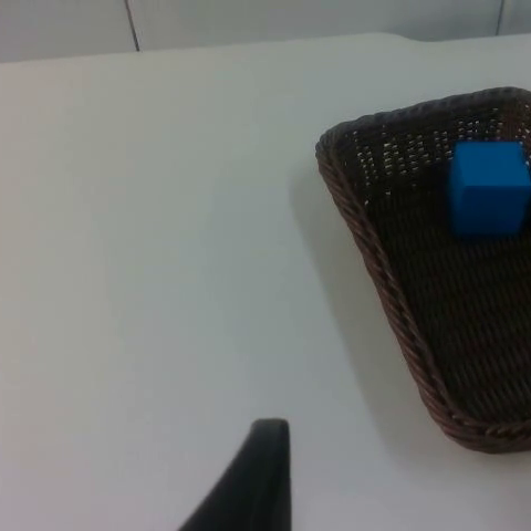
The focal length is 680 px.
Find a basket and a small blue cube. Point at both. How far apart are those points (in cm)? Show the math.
Basket: at (526, 332), depth ≈ 47.1 cm
Small blue cube: at (491, 181), depth ≈ 48.8 cm
Gap across the image ≈ 10.8 cm
Depth gap = 48.8 − 47.1 = 1.7 cm
Total distance = √(gap across the image² + depth gap²) = √(10.8² + 1.7²) = 10.9 cm
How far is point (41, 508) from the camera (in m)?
0.407
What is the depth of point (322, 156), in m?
0.515
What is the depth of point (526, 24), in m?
0.769
